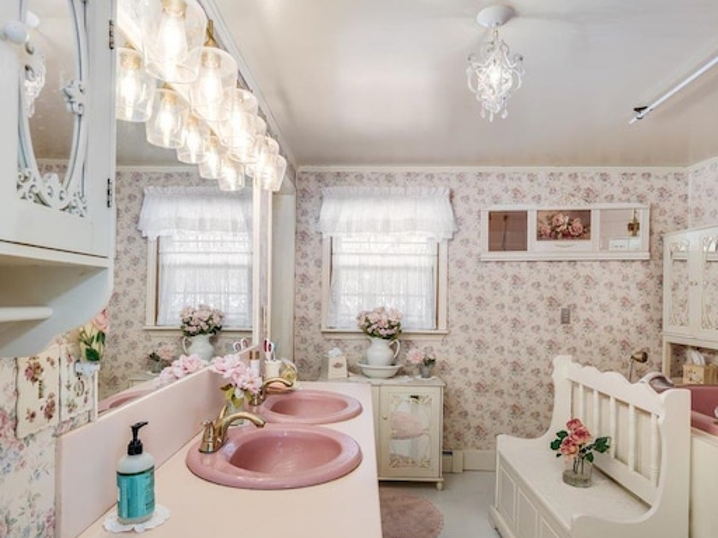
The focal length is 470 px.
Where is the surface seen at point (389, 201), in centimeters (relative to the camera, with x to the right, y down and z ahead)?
(23, -52, 360)

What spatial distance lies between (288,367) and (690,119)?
2.57m

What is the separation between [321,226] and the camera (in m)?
3.57

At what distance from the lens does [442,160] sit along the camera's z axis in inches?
137

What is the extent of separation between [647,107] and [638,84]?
1.05 ft

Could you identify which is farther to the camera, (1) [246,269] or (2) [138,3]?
(1) [246,269]

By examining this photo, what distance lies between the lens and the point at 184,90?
1404 mm

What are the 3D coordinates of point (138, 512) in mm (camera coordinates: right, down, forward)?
(-465, 512, 970)

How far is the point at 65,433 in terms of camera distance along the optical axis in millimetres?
937

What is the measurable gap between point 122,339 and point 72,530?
44cm

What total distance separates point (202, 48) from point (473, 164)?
8.94 feet

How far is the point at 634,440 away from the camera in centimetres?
201

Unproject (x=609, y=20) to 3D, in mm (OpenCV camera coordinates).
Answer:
(876, -872, 1674)

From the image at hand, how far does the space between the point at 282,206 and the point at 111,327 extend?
2442mm

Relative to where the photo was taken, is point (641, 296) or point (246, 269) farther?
point (641, 296)

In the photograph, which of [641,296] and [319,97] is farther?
[641,296]

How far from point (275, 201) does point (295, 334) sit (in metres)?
1.02

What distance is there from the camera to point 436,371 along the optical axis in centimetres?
359

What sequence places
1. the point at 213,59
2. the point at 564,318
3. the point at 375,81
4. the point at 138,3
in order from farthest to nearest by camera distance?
the point at 564,318 > the point at 375,81 > the point at 213,59 > the point at 138,3

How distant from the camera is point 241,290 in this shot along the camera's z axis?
211 cm

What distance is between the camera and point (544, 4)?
158 centimetres

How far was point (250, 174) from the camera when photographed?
6.93ft

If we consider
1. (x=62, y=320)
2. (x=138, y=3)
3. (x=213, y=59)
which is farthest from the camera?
(x=213, y=59)
